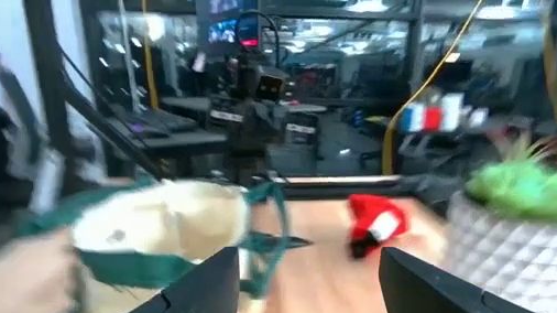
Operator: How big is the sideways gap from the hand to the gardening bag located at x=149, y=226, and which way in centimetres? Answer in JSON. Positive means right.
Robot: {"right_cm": -14.5}
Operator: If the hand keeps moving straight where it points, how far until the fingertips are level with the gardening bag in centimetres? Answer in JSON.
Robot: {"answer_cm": 23.0}
